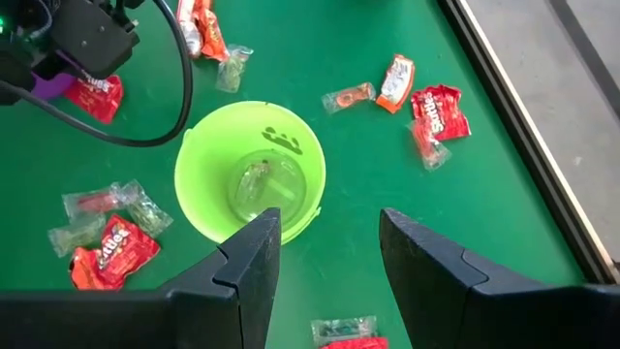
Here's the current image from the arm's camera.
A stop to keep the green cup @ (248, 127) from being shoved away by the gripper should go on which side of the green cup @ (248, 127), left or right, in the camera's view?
Left
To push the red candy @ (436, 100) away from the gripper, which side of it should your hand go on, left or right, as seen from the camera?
Left
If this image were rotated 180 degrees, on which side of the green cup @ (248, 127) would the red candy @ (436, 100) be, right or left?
Left
